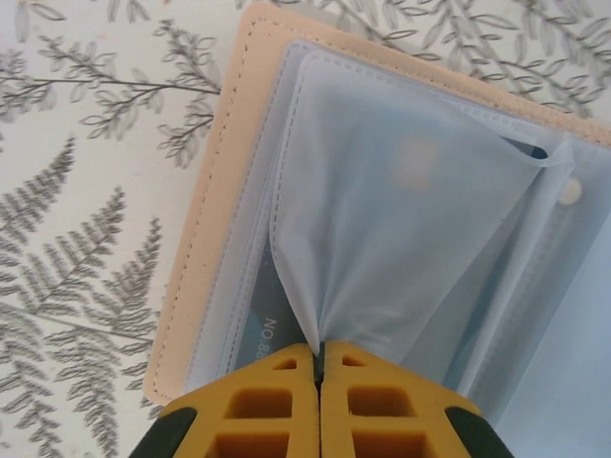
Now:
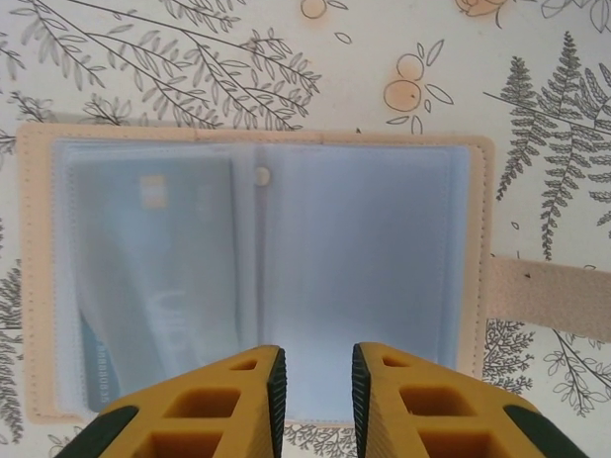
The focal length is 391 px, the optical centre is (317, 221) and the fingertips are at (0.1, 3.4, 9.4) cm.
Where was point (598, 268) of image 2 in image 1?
out of view
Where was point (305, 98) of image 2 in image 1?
[592, 91]
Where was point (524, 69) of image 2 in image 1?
out of view
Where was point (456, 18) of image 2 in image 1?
out of view
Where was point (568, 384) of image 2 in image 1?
out of view
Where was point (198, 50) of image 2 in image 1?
out of view
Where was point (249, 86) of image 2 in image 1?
[509, 60]
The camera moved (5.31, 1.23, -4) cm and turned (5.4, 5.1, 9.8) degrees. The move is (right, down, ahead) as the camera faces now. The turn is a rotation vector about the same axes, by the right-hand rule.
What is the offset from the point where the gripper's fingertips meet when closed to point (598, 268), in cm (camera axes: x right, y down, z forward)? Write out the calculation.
Match in image 1: out of view, so can't triangulate
Depth by eye: about 13.9 cm
Right of the camera = (x - centre x) * depth / focal length = (598 - 317) * 13.9 / 391 = 10.0 cm
Down from the camera = (y - centre y) * depth / focal length = (268 - 221) * 13.9 / 391 = 1.7 cm
From the fingertips = (right, down, depth) - fingertips = (10.0, 1.7, 13.9) - (0.1, 3.4, 9.4) = (9.9, -1.7, 4.5) cm
If I closed now, would that point be between the fingertips? no
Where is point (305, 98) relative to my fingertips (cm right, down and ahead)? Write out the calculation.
Match in image 1: (592, 91)
Lens distortion: small
With the camera's turn undone = (592, 91) rotated by (-5.4, -5.1, -9.8) degrees = (515, 98)
Disparity in x = 515 - 305 = 210 px
Pixels from centre = 515 - 317 = 198 px
Depth = (focal length * move right - pixels from centre * move ahead) / disparity = (391 * 5.31 - 198 * (-4)) / 210 = (2076.21 - (-792)) / 210 = 2868.21 / 210 = 13.7 cm
Right of the camera = (x - centre x) * depth / focal length = (305 - 317) * 13.7 / 391 = -0.4 cm
Down from the camera = (y - centre y) * depth / focal length = (98 - 221) * 13.7 / 391 = -4.3 cm
From the fingertips = (right, down, depth) - fingertips = (-0.4, -4.3, 13.7) - (0.1, 3.4, 9.4) = (-0.5, -7.7, 4.3) cm
If I closed now, would that point be between the fingertips? no
